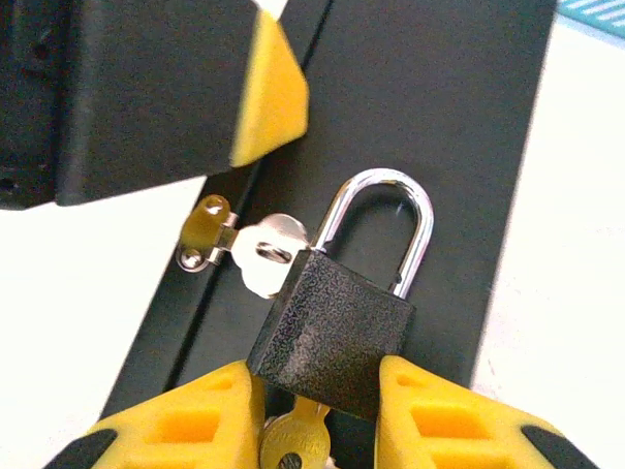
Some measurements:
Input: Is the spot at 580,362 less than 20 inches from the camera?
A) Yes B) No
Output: A) Yes
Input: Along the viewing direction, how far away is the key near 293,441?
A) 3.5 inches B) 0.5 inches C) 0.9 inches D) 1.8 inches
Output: A) 3.5 inches
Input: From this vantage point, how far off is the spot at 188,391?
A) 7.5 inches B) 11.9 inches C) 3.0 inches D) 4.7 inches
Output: C) 3.0 inches
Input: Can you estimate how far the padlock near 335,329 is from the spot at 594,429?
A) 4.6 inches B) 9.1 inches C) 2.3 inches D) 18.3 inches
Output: B) 9.1 inches
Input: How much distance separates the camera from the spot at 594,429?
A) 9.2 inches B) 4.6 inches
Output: A) 9.2 inches
